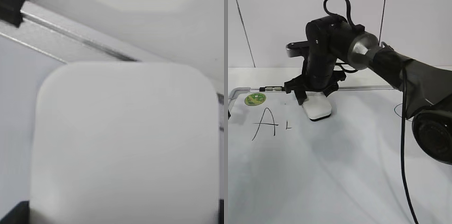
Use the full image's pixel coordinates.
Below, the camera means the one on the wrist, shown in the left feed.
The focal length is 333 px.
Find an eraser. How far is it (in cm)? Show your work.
Position in the image: (126, 197)
Edges: (30, 193), (218, 195)
Apparent span = √((218 - 30)² + (195 - 193)²) = 188 px
Physical span ≈ 6.1 cm
Distance = focal length · physical span / apparent span = 333 · 6.1 / 188 = 10.8 cm
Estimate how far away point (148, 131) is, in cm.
10.9
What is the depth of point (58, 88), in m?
0.111
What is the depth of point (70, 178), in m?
0.108
